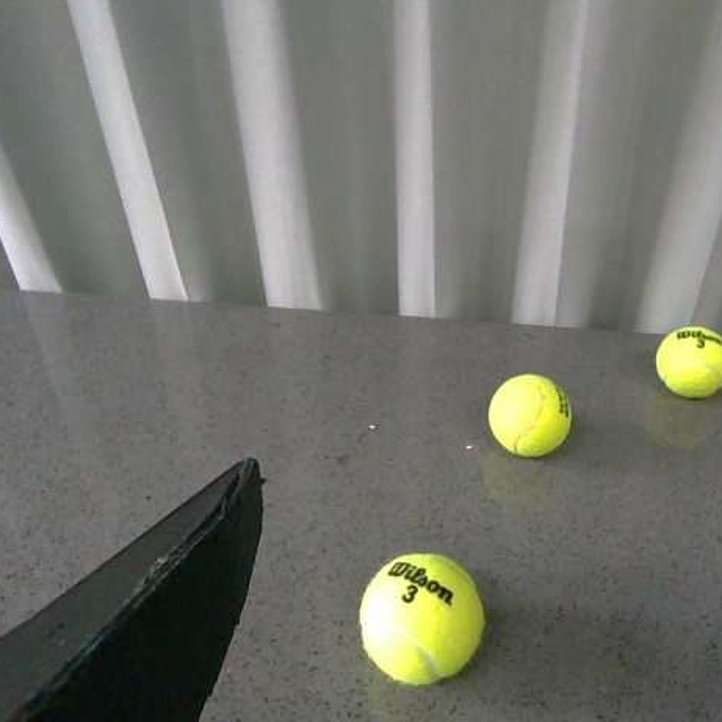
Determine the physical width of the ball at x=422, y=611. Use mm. Maybe 66 mm.
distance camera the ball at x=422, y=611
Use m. About 0.324 m.
